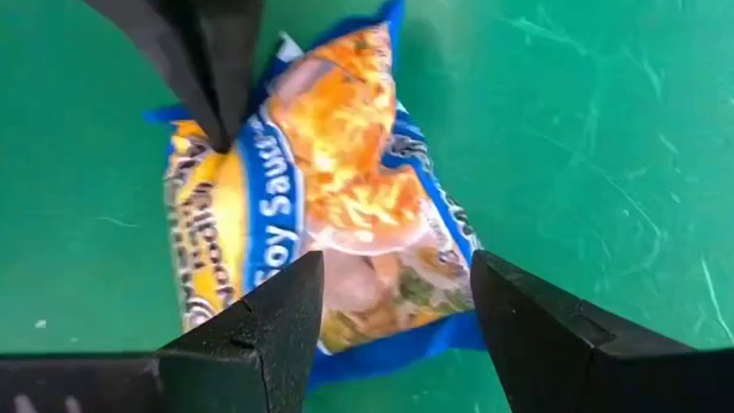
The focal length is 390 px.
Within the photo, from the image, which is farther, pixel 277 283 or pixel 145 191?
pixel 145 191

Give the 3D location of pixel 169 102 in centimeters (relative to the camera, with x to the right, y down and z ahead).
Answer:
(-9.9, -5.2, 19.3)

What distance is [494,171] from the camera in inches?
6.51

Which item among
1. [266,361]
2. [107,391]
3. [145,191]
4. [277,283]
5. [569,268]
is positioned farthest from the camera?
[145,191]

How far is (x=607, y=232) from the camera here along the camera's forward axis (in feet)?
0.504

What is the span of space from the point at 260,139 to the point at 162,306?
0.283 feet

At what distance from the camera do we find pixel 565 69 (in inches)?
6.84

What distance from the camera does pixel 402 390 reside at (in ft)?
0.482

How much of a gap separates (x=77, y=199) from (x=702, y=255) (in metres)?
0.272

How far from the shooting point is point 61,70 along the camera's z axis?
8.14 inches

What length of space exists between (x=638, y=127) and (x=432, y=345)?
0.418 feet

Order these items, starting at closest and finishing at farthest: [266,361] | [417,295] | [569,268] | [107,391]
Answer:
[107,391], [266,361], [417,295], [569,268]

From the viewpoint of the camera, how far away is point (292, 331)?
2.93 inches

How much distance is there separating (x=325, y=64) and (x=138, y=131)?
0.109 metres

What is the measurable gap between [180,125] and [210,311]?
8.6cm

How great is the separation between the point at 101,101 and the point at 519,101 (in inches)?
8.14

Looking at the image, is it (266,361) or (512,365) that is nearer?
(266,361)

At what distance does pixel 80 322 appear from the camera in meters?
0.169

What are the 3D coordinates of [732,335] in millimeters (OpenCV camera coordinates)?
(133, 47, 139)

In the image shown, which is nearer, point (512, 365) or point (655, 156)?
point (512, 365)

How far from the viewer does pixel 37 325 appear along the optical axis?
6.73 inches

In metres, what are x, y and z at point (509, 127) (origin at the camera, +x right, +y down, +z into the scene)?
(0.062, -0.035, 0.170)

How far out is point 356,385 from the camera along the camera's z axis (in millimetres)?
149
